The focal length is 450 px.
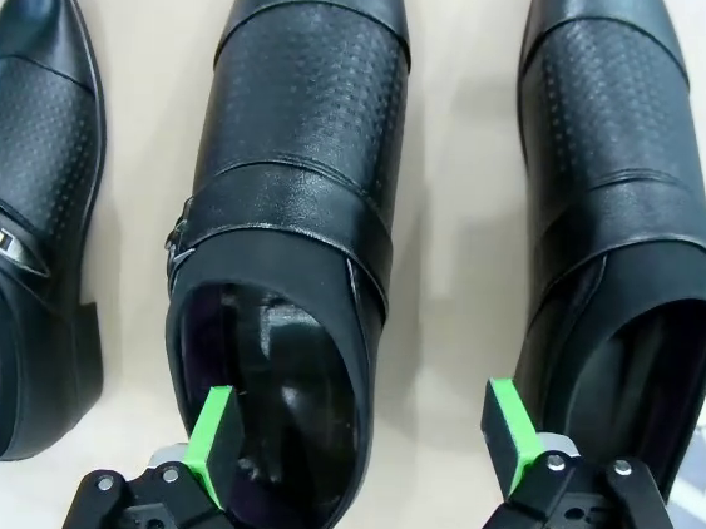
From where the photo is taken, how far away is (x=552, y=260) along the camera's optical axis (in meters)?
0.14

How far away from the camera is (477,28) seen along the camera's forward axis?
0.18m

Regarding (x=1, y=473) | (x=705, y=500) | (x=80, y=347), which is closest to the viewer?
(x=80, y=347)

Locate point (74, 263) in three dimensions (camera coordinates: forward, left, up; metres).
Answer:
(0.209, 0.146, 0.000)

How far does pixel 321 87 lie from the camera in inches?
5.58

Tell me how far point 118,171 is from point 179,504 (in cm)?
19.0

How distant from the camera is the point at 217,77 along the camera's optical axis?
0.16 meters

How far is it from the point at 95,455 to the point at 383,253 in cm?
25.4

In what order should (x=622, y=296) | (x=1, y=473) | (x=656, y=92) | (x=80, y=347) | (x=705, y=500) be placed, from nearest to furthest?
(x=622, y=296)
(x=656, y=92)
(x=80, y=347)
(x=1, y=473)
(x=705, y=500)

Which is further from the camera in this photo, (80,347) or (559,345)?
(80,347)

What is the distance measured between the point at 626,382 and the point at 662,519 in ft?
0.38

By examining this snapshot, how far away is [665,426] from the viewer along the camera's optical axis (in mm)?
139

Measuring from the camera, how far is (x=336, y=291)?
124mm

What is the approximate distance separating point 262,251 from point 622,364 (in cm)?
15.7

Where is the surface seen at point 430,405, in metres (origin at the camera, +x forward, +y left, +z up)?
(0.221, -0.039, -0.071)

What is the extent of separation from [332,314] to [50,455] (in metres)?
0.29

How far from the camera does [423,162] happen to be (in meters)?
0.20

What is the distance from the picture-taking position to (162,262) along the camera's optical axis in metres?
0.22

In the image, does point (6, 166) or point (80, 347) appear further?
point (80, 347)

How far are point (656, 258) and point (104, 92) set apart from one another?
0.26 meters

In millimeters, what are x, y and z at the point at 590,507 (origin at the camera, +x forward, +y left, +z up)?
(82, -53, -54)

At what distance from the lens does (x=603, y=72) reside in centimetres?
13.7

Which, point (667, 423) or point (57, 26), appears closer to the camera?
point (667, 423)
